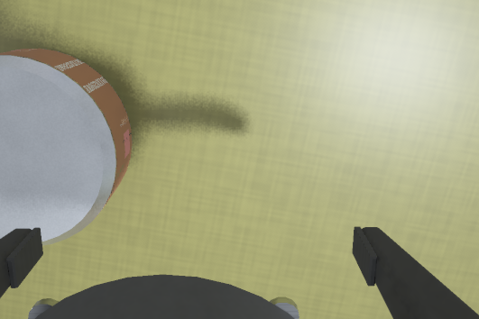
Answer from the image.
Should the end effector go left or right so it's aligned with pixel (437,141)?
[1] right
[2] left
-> 1
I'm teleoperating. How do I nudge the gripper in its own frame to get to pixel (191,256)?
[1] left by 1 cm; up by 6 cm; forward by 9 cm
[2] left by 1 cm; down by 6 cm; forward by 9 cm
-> 2
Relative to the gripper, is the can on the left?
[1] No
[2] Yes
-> 2
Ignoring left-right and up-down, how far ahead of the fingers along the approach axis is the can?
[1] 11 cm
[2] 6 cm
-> 2
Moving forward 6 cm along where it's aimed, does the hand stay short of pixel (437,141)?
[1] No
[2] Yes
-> 2
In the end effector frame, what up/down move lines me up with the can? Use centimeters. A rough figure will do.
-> Up by 1 cm
